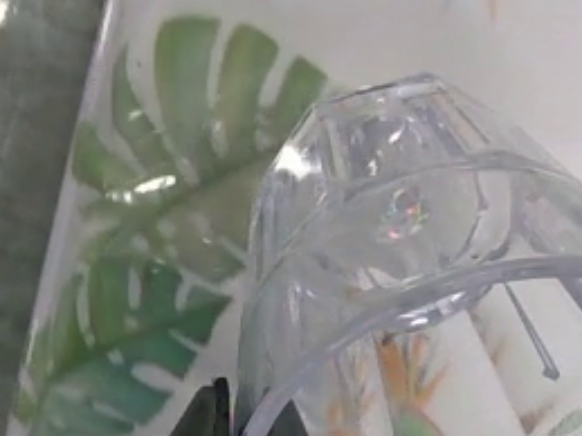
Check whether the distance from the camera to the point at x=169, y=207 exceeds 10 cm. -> Yep
